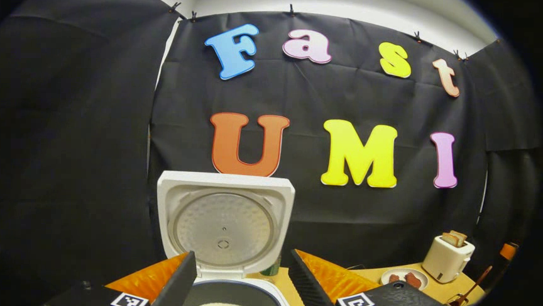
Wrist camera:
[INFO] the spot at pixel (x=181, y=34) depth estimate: 87.3 cm
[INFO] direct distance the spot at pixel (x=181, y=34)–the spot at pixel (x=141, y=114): 60.4 cm
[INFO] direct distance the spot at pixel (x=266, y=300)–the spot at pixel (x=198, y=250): 16.5 cm
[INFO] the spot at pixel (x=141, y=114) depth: 72.2 cm
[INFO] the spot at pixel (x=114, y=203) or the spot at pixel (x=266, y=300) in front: The spot at pixel (x=266, y=300)
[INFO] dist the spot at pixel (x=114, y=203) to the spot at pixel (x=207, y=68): 79.7 cm
